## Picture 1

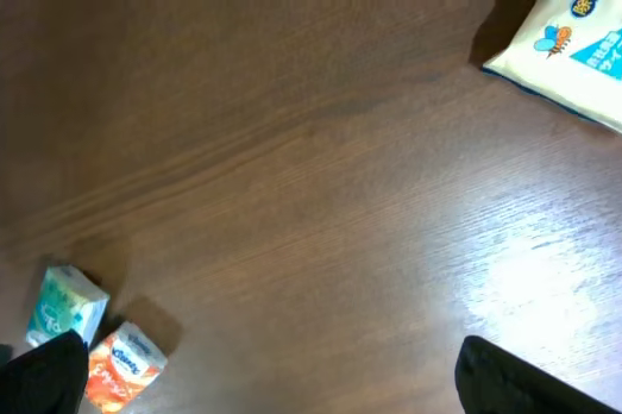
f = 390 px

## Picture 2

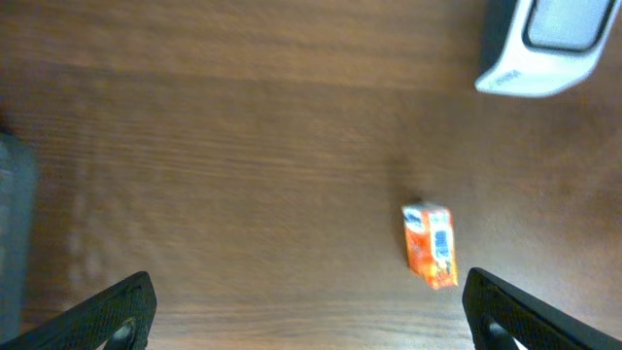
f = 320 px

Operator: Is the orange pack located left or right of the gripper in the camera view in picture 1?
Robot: left
